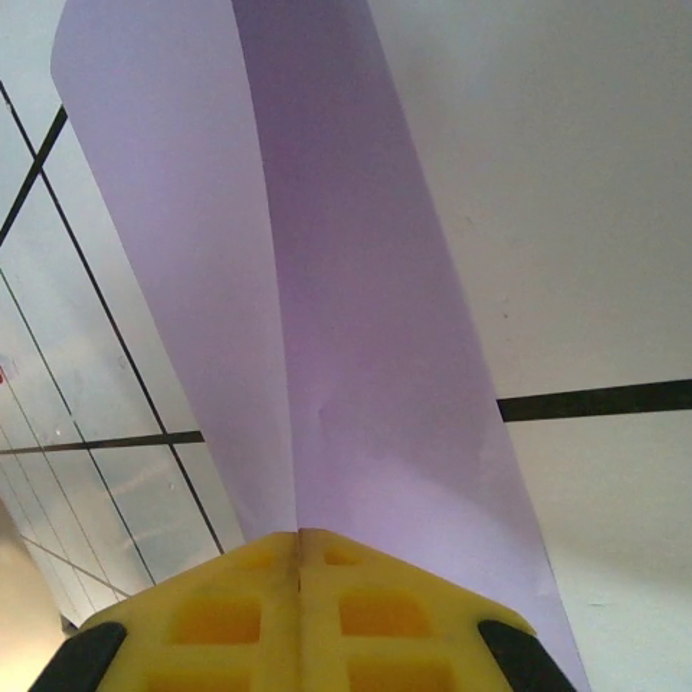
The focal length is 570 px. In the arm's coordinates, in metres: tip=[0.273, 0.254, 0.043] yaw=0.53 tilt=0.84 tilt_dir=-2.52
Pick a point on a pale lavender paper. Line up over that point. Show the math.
Pale lavender paper: pixel (325, 353)
Spot straight below the gripper: (408, 477)
Gap right in the picture ≈ -0.022 m
Gap up in the picture ≈ 0.019 m
Picture right, in the arm's axes = (cos(yaw), sin(yaw)) = (cos(0.53), sin(0.53)) = (0.863, 0.506)
Picture up, in the arm's axes = (-sin(yaw), cos(yaw)) = (-0.506, 0.863)
Move = gap right × picture right + gap up × picture up = -0.022 × (0.863, 0.506) + 0.019 × (-0.506, 0.863) = (-0.029, 0.005) m
Goal = tip + move = (0.273, 0.254) + (-0.029, 0.005) = (0.244, 0.259) m
Distance to move = √((-0.029)² + 0.005²) = 0.029 m
Lined up before moving (within 0.02 m)? 0.029 ≥ 0.02, so no
